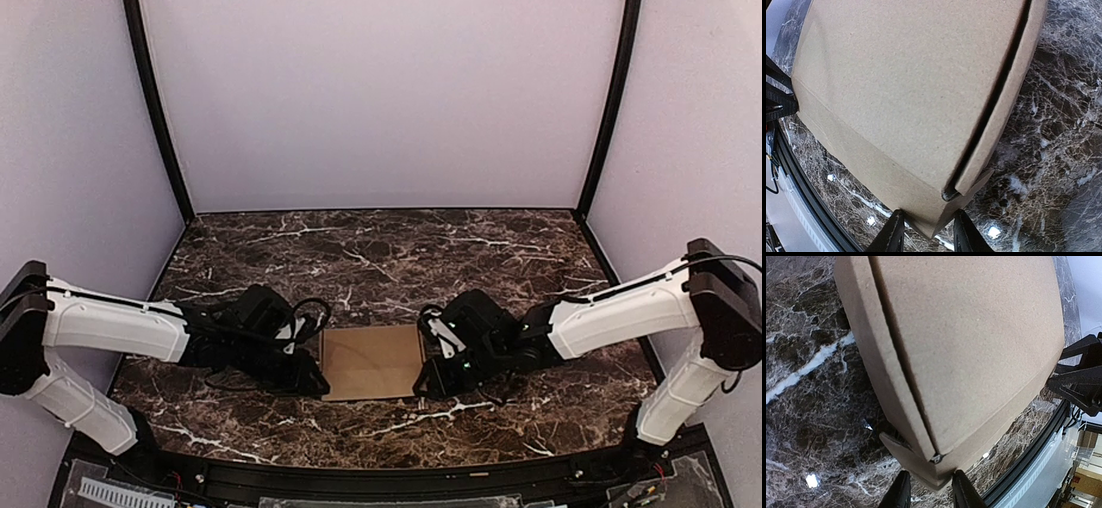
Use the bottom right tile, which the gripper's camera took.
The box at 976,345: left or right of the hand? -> right
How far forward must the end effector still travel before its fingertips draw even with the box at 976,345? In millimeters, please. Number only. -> 11
